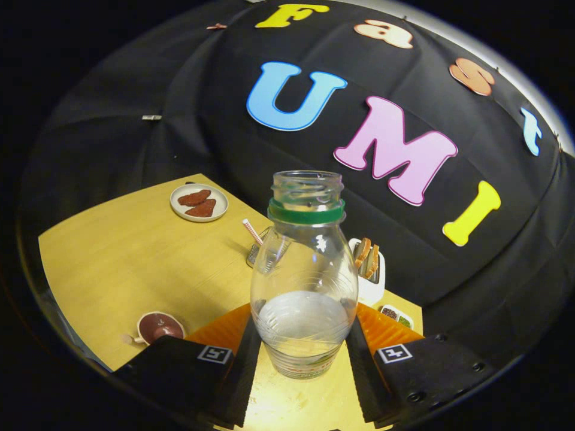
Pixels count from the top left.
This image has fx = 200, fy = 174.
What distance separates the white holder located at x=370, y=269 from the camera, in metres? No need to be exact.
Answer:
0.39 metres
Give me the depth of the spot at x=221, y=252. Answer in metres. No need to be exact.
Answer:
0.52 metres
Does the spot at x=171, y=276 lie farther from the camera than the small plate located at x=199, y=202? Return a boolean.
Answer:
False
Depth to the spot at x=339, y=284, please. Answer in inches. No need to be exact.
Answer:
3 inches
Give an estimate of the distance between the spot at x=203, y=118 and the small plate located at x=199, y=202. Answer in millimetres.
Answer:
447 millimetres
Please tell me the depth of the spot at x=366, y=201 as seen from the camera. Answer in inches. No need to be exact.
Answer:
24 inches
